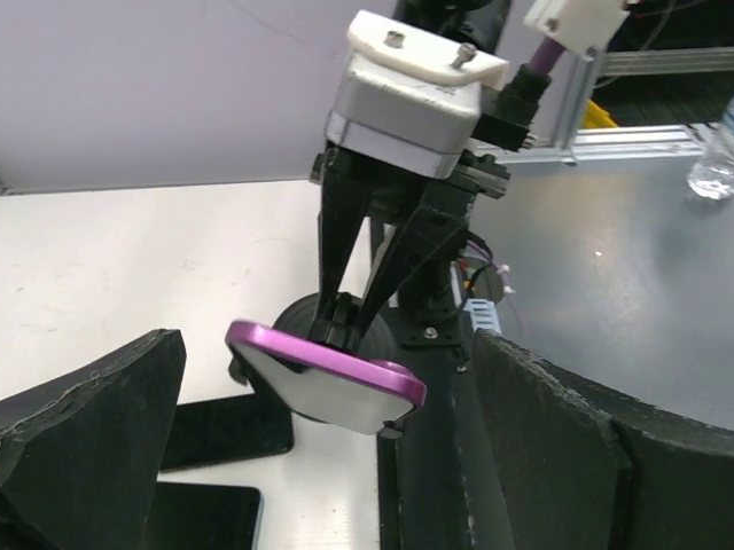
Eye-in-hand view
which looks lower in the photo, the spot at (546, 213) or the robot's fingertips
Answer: the robot's fingertips
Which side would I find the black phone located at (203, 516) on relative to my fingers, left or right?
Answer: left
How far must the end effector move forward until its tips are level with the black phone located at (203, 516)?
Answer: ~4.6 cm
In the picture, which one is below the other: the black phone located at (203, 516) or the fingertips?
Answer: the black phone located at (203, 516)
